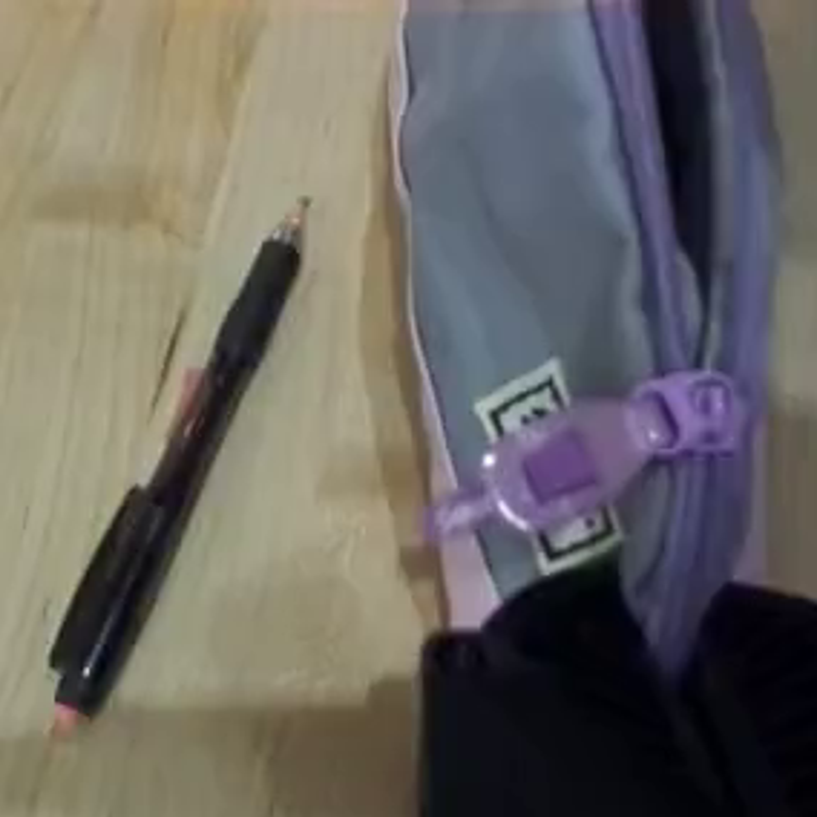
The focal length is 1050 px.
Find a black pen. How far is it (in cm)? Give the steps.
Pixel: (176, 476)
Edge pixels: (61, 711), (296, 208)
Apparent size = √((296 - 61)² + (711 - 208)²) = 555 px
Physical size ≈ 14.3 cm
Distance = focal length × physical size / apparent size = 1050 × 14.3 / 555 = 27.1 cm
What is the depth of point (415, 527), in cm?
25.8
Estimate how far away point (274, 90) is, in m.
0.295
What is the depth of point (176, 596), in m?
0.249
